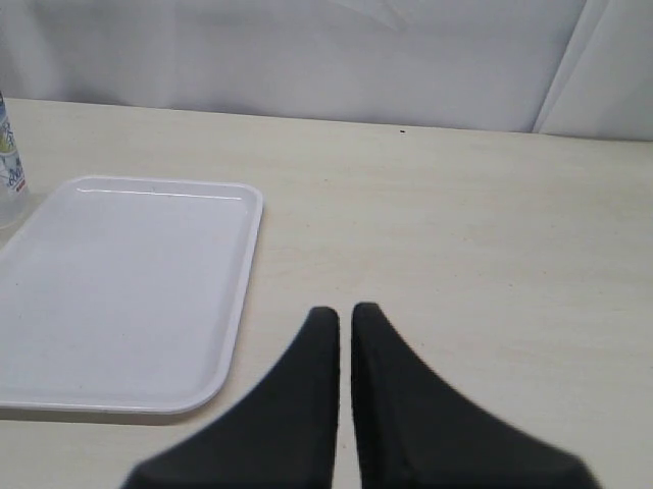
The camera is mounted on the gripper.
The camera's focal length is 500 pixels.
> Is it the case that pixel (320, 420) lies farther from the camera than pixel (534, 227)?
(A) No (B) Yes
A
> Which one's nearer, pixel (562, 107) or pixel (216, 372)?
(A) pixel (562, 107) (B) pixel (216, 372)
B
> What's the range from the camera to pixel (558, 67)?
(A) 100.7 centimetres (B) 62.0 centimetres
B
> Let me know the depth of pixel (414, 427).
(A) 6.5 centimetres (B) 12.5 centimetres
A
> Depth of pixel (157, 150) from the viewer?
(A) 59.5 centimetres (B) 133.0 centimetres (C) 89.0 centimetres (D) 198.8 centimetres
A
